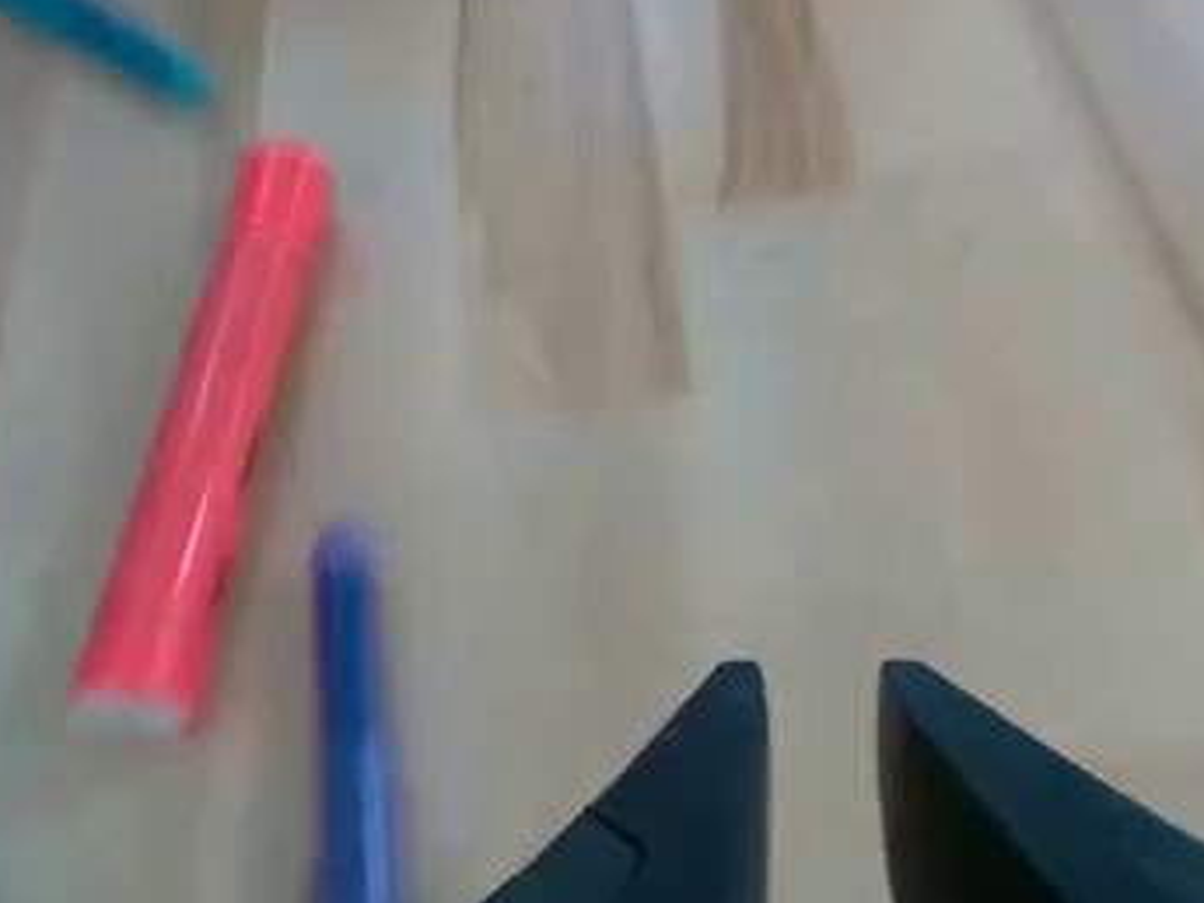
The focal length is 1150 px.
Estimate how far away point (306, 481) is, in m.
0.207
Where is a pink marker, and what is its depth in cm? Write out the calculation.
Location: (194, 432)
Edges: (159, 420), (260, 449)
Apparent span = sqrt((260 - 159)^2 + (449 - 420)^2) = 105 px
Real span ≈ 1.7 cm
Depth = focal length * real span / apparent span = 1150 * 1.7 / 105 = 18.6 cm
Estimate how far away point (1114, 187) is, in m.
0.246
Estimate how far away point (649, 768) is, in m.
0.081
